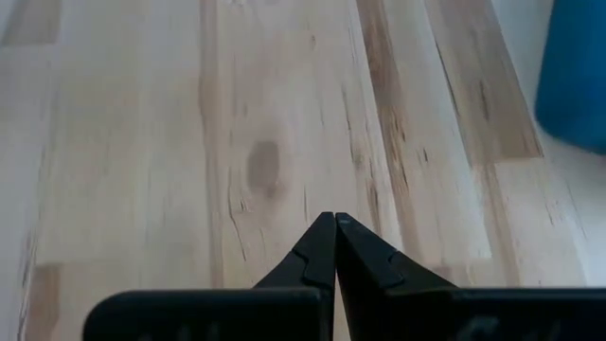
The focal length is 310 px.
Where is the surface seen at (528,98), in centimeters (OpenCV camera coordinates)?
(12.8, -4.2, 17.8)

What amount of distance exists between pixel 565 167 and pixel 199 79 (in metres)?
0.209

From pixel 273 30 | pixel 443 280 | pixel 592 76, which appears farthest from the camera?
pixel 273 30

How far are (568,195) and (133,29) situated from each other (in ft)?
0.863

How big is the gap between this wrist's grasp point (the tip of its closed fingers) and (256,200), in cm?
6.0

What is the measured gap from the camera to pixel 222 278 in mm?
145

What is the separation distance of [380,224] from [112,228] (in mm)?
132

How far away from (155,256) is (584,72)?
22.2 cm

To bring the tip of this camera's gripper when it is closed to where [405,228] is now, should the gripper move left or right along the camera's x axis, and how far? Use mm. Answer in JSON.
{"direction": "right", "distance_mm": 38}

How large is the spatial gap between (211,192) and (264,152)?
34 mm

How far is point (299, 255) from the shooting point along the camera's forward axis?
72 mm

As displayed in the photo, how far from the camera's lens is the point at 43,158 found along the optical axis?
0.519 ft

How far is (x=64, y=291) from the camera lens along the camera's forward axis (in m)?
0.141

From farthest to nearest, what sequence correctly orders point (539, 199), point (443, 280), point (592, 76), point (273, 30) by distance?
1. point (273, 30)
2. point (539, 199)
3. point (592, 76)
4. point (443, 280)

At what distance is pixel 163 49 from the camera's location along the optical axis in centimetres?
18.0

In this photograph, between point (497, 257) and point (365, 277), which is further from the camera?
point (497, 257)

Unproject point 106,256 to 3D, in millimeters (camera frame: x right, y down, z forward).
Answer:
(-97, 41, 146)

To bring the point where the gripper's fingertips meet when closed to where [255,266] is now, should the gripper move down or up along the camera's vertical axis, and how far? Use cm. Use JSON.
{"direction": "down", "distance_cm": 2.7}

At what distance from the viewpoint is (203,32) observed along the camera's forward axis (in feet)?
0.604

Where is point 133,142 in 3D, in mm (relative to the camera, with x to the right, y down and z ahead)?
(-93, -15, 163)

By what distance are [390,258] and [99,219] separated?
146 millimetres

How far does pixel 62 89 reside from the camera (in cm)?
17.0

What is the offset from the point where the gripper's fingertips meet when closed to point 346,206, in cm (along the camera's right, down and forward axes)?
(0.8, 0.0, 4.8)

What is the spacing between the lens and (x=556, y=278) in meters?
0.150

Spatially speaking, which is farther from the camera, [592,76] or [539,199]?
[539,199]

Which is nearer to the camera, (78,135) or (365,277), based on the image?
(365,277)

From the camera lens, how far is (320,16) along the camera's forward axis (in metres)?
0.190
